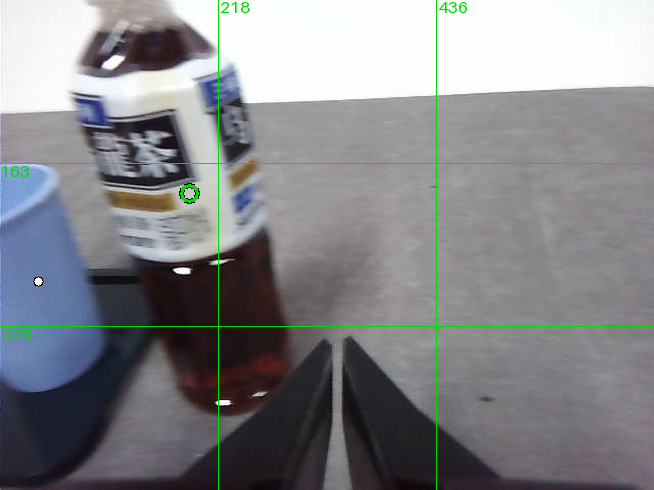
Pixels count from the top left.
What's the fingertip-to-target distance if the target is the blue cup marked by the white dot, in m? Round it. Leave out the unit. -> 0.18
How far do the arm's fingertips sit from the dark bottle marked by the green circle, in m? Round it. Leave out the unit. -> 0.10
